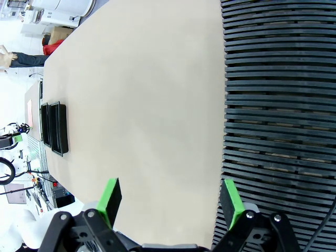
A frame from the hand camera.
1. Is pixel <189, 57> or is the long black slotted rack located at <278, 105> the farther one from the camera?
Pixel <189, 57>.
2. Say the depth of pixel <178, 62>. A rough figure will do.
11 inches.
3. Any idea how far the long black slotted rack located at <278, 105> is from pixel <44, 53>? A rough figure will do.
135 inches.
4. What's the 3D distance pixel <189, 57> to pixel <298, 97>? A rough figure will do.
6 inches.
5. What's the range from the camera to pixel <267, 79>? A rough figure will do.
7 inches.
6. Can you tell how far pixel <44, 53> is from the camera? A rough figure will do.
98 inches.
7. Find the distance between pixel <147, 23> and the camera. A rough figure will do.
12 inches.
